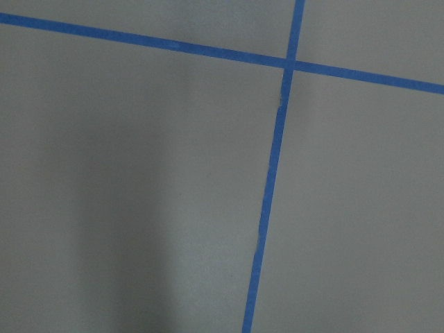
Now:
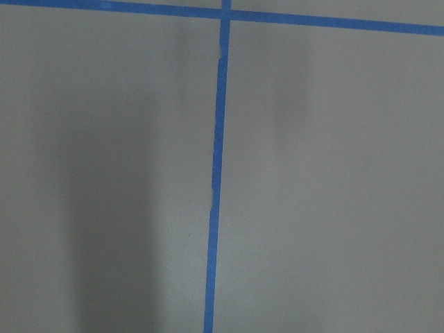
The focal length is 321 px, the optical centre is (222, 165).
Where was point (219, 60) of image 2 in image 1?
[279, 107]
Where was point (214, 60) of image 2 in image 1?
[273, 107]
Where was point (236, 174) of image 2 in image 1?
[284, 220]
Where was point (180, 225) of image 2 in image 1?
[225, 266]
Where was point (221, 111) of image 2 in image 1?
[276, 157]
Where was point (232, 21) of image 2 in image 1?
[294, 71]
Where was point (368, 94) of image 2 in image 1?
[419, 152]
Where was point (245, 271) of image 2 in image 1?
[284, 316]
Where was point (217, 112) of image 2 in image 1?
[272, 158]
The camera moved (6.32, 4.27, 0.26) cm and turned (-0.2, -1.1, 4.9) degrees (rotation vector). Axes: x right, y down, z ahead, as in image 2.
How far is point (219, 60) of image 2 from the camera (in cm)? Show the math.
Same point in image 1: (279, 107)
Lens distortion: small
Corrected for the turn = (279, 107) rotated by (0.2, 1.1, -4.9) degrees = (280, 101)
Shift in x = 280 - 219 = 61 px
Pixels from centre = 280 - 222 = 58 px
Depth = (focal length * move right - pixels from centre * move ahead) / shift = (321 * 6.32 - 58 * 0.26) / 61 = (2028.72 - 15.08) / 61 = 2013.64 / 61 = 33.0 cm
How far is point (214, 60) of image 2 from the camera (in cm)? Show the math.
Same point in image 1: (273, 107)
Lens distortion: small
Corrected for the turn = (273, 107) rotated by (0.2, 1.1, -4.9) degrees = (274, 101)
Shift in x = 274 - 214 = 60 px
Pixels from centre = 274 - 222 = 52 px
Depth = (focal length * move right - pixels from centre * move ahead) / shift = (321 * 6.32 - 52 * 0.26) / 60 = (2028.72 - 13.52) / 60 = 2015.2 / 60 = 33.6 cm
